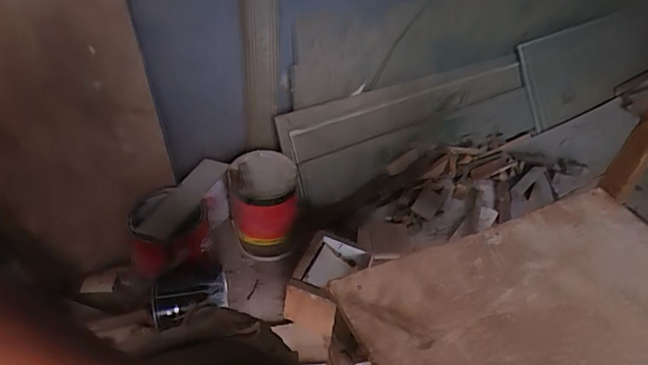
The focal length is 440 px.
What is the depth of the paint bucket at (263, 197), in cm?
96.0
